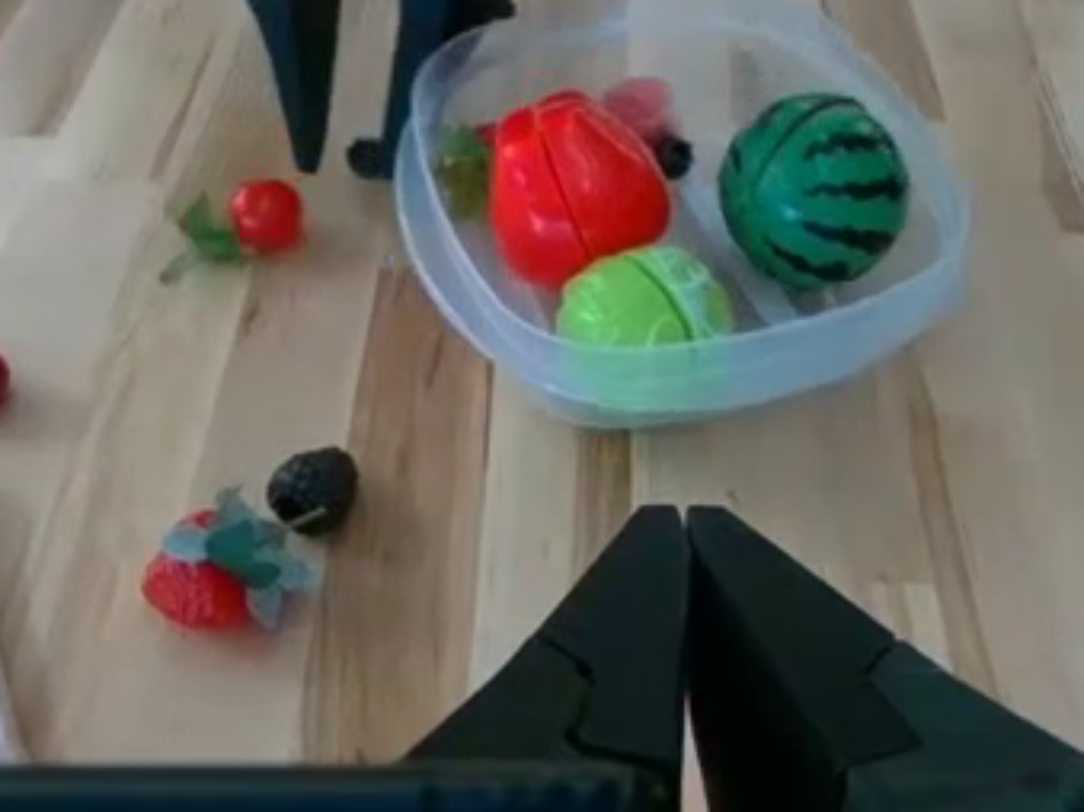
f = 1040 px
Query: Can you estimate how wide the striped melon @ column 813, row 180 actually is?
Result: 5.7 cm or so.
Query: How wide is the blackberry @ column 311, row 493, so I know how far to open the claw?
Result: That'd be about 2.5 cm.
